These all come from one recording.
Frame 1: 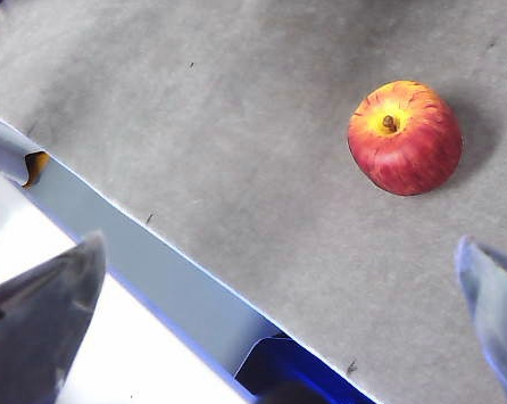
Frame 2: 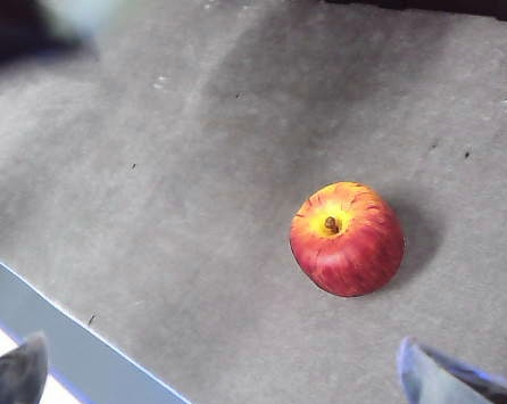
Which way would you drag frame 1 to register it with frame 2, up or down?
down
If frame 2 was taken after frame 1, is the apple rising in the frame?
no
